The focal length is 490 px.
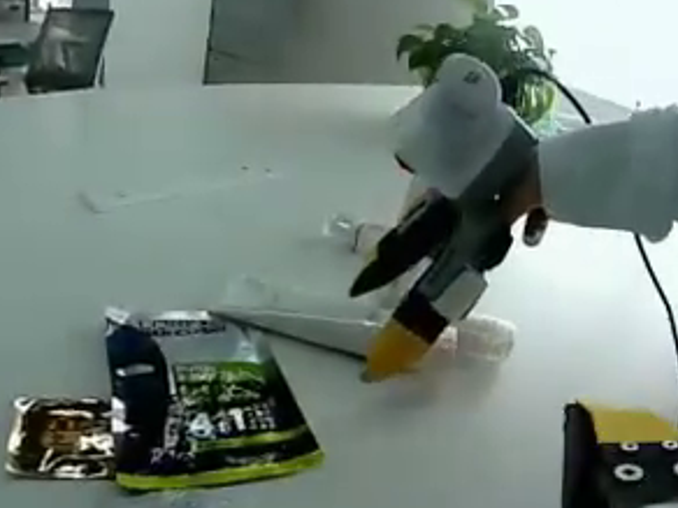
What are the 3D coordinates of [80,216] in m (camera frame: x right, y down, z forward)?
(-0.270, -0.034, 0.462)

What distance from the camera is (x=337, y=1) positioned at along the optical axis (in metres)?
2.918

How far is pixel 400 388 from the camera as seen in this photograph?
1.124 feet

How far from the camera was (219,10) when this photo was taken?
3288mm

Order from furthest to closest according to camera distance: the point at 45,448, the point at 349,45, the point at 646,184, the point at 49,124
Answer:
the point at 349,45
the point at 49,124
the point at 646,184
the point at 45,448

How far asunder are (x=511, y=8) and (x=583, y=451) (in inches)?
47.59

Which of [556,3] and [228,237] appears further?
[556,3]

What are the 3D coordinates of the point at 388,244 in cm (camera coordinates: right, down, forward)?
(3.9, -0.7, 38.1)

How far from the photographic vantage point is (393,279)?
0.388 m

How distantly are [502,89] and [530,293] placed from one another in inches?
26.63

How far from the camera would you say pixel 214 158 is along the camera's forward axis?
69.6 cm

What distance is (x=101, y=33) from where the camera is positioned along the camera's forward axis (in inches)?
70.36

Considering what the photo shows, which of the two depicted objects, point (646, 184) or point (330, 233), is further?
point (330, 233)

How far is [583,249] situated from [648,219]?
41.7cm

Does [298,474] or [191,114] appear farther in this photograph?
[191,114]

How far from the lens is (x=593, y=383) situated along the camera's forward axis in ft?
1.230

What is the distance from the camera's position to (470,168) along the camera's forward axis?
0.895ft

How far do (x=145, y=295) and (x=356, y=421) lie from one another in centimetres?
19.7

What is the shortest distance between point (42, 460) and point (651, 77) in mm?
2627

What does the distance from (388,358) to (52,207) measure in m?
0.396

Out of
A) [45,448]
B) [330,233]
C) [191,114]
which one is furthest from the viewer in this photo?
[191,114]

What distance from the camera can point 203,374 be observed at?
31.1cm

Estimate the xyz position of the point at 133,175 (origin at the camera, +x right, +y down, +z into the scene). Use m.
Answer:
(-0.264, -0.099, 0.586)
